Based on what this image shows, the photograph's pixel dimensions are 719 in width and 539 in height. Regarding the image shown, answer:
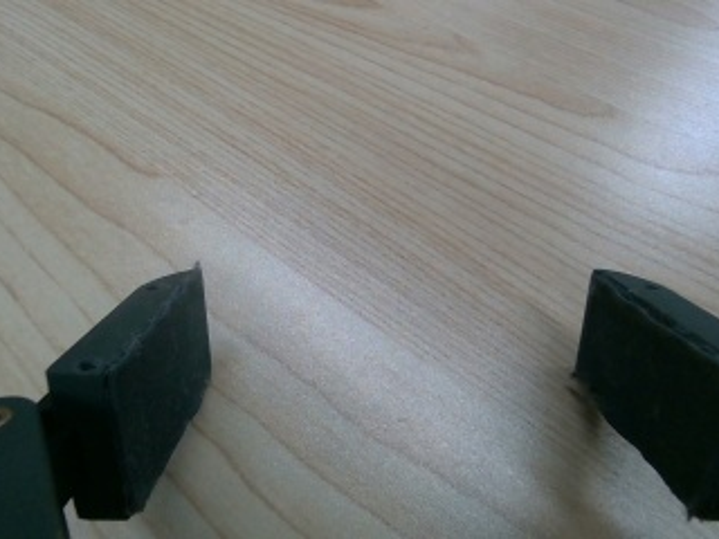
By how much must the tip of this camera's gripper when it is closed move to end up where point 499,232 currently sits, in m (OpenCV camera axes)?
(0.027, -0.015, 0.007)

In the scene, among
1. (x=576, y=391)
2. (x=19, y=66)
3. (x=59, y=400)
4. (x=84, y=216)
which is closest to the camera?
(x=59, y=400)

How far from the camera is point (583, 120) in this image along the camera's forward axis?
138 mm

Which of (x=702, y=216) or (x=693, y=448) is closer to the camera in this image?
(x=693, y=448)

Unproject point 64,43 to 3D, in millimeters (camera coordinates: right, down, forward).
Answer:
(-94, -72, 153)

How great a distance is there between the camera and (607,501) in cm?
9.0

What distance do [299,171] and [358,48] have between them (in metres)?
0.052

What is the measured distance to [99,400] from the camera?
5.7 cm

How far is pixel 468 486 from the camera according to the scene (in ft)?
0.301

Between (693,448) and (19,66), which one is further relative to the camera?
(19,66)

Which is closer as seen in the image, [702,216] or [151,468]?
[151,468]

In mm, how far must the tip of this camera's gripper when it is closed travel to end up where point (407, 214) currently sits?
23

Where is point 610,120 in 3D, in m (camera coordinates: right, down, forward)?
(0.071, -0.042, 0.138)

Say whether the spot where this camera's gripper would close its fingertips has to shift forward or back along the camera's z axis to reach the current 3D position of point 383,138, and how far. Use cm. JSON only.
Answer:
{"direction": "forward", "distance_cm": 2.2}

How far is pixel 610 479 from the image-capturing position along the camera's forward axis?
0.092 metres

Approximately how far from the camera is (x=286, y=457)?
0.309 ft

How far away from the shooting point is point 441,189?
12.6 cm

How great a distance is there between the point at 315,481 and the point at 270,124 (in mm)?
94

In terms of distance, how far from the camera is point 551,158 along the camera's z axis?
0.131 m

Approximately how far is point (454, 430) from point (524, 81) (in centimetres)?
10.5

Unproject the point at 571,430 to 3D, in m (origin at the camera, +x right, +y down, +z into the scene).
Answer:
(0.042, 0.032, 0.097)

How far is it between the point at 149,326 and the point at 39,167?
91mm

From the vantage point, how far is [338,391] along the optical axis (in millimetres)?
100

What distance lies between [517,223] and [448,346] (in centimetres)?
3.8

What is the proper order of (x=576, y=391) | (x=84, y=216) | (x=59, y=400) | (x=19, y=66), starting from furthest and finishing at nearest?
(x=19, y=66), (x=84, y=216), (x=576, y=391), (x=59, y=400)

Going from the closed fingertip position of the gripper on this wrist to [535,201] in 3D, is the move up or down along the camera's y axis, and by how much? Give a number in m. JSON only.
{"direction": "up", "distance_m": 0.024}

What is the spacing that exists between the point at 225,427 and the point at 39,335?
0.157 feet
